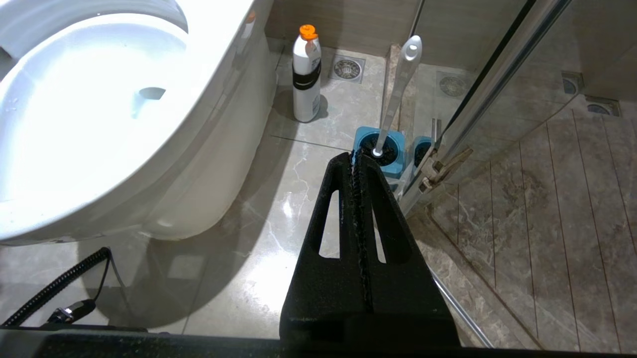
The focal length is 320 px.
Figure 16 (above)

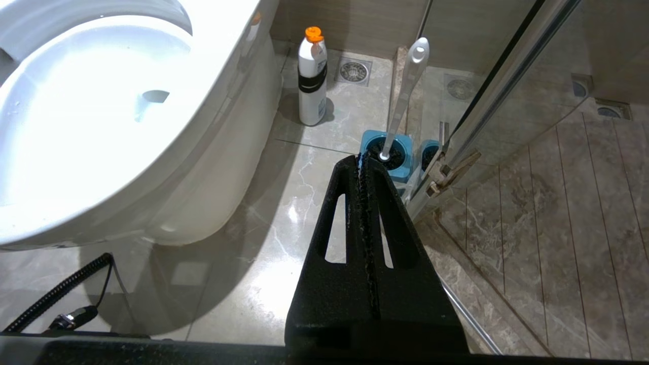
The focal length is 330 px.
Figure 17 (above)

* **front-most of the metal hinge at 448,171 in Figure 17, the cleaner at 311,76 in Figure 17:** the metal hinge
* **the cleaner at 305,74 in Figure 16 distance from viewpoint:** 28 inches
